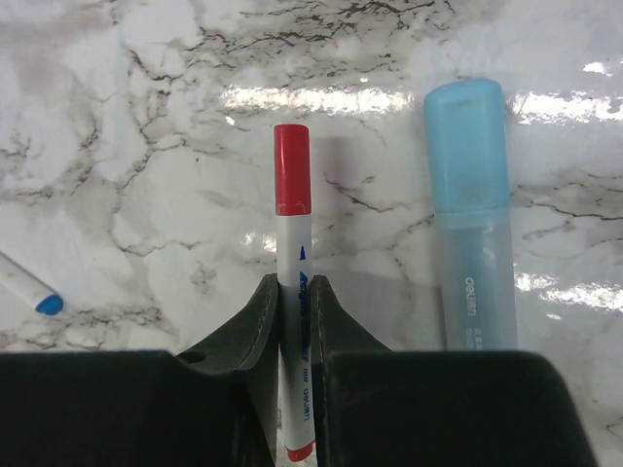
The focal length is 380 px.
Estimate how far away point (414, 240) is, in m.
0.148
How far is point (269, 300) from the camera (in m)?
0.115
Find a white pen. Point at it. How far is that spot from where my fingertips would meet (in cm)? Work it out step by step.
Where the fingertips would meet: at (298, 286), depth: about 14.9 cm
White pen: at (37, 296), depth: about 22.8 cm
Forward = object depth - fingertip depth = 22.8 - 14.9 = 7.9 cm
Right of the fingertips: about -16.1 cm
Down from the fingertips: about 1.7 cm
Total distance = sqrt(forward^2 + right^2 + down^2) = sqrt(7.9^2 + (-16.1)^2 + 1.7^2) = 18.0 cm
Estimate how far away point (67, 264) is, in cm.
22.2
